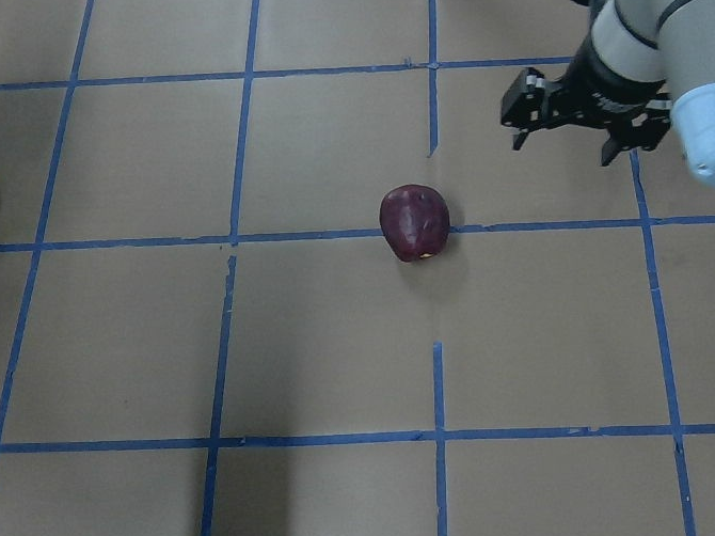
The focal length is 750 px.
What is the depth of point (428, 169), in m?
0.917
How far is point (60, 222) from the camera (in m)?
0.913
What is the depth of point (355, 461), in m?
0.778
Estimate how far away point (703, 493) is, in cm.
74.7
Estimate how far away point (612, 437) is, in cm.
77.4
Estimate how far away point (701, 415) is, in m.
0.778
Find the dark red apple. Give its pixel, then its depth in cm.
(414, 219), 81.6 cm
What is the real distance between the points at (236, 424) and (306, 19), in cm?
55.4
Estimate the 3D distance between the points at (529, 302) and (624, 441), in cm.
17.7
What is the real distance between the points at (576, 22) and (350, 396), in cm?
57.2
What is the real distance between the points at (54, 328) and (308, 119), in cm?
39.2
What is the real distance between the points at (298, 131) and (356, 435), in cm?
39.1
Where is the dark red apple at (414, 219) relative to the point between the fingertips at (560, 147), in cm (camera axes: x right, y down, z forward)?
-14.6, 6.9, 7.4
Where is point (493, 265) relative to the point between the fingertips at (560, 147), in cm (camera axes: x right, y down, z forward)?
-5.5, 12.1, 12.0
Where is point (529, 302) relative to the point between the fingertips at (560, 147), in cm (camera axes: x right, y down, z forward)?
-1.7, 16.2, 9.5
